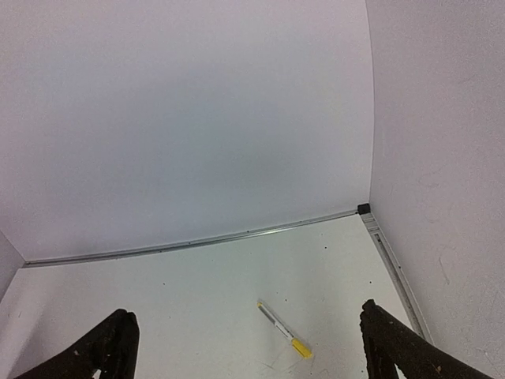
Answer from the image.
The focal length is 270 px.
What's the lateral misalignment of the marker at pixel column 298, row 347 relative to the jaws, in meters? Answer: Right: 0.083m.
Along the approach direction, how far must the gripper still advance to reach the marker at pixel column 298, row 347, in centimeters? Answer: 17.3cm.
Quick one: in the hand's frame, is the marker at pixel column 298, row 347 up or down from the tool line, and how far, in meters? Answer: Down: 0.317m.
